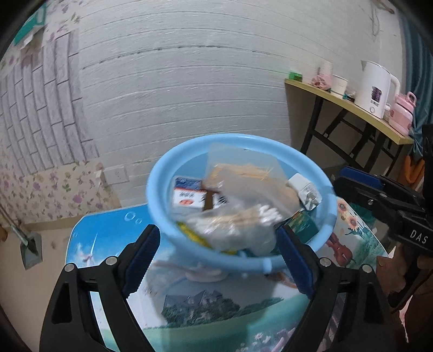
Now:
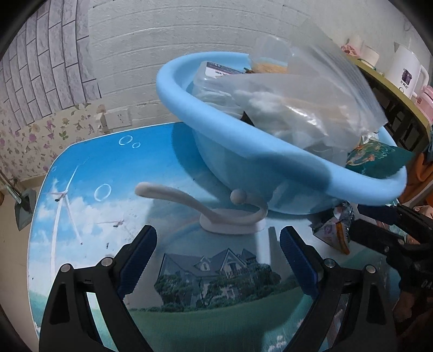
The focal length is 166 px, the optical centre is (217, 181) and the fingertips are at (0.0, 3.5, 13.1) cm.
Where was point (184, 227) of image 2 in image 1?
[177, 279]
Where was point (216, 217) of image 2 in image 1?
[195, 273]
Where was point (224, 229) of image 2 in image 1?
[201, 279]
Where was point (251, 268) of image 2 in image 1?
[219, 301]
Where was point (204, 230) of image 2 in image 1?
[189, 280]
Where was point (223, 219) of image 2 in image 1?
[199, 273]
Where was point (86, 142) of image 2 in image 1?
[98, 216]
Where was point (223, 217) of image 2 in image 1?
[199, 272]
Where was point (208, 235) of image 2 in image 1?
[192, 283]
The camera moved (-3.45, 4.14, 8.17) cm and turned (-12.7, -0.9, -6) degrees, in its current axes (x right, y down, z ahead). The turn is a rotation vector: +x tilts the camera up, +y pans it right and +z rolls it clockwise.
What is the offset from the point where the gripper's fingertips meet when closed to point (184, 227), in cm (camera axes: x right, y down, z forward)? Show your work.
Same point in image 1: (177, 279)
Lens distortion: too large to triangulate
Depth ≈ 13.1 cm
Right of the camera = (x - centre x) · depth / focal length = (184 - 217) · 13.1 / 166 = -2.6 cm
Down from the camera = (y - centre y) · depth / focal length = (227 - 181) · 13.1 / 166 = 3.6 cm
From the fingertips = (right, down, depth) - fingertips = (-2.6, 3.6, 13.1) - (0.0, 3.5, 13.1) = (-2.6, 0.1, 0.0) cm
Between the fingers? maybe
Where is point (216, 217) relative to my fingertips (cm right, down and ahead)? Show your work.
Same point in image 1: (195, 273)
Lens distortion: too large to triangulate
Depth ≈ 12.9 cm
Right of the camera = (x - centre x) · depth / focal length = (216 - 217) · 12.9 / 166 = -0.1 cm
Down from the camera = (y - centre y) · depth / focal length = (217 - 181) · 12.9 / 166 = 2.8 cm
From the fingertips = (right, down, depth) - fingertips = (-0.1, 2.8, 12.9) - (0.0, 3.5, 13.1) = (-0.1, -0.7, -0.2) cm
Between the fingers? yes
